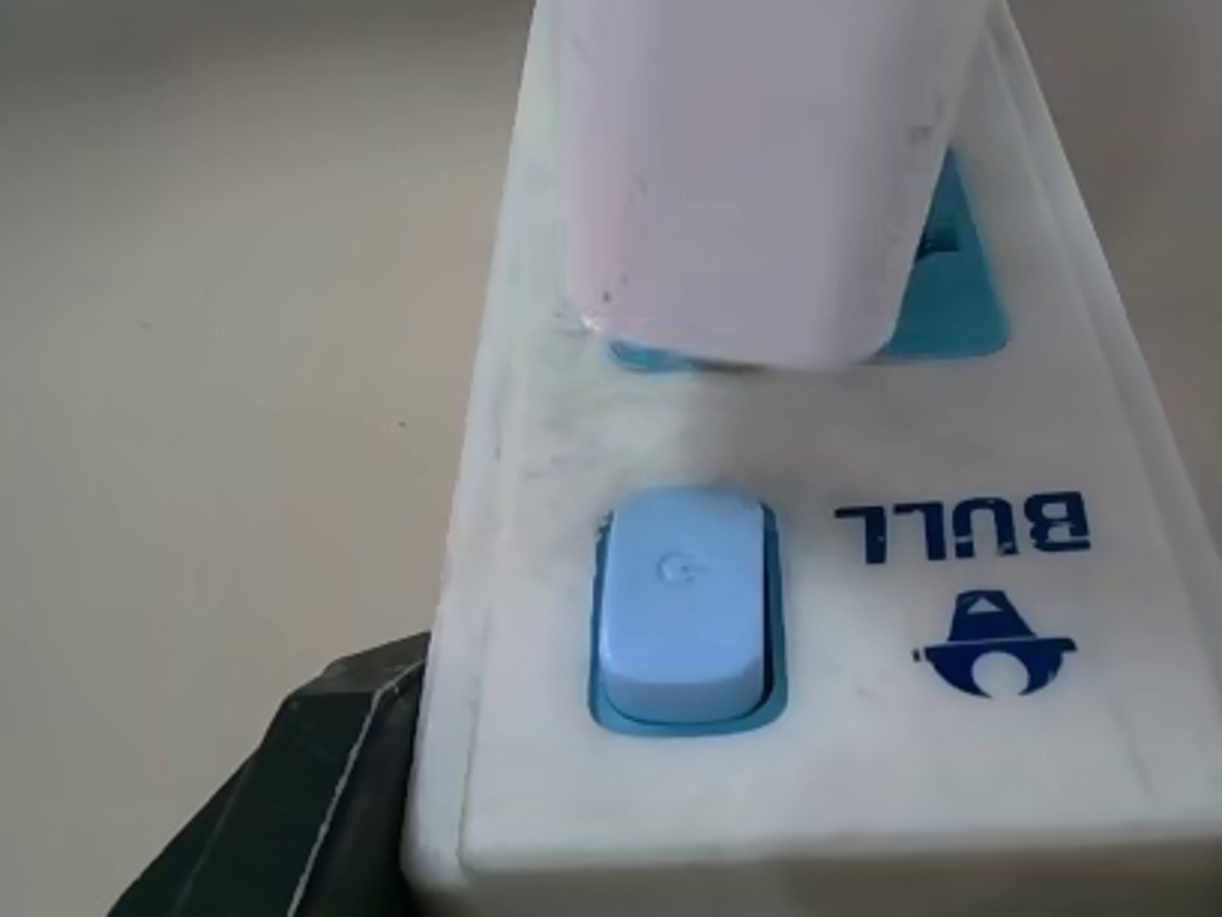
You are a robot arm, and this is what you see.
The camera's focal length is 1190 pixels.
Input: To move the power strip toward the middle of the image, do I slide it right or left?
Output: Left.
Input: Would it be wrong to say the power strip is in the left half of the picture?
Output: Yes.
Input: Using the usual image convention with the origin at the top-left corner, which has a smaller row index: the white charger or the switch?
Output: The white charger.
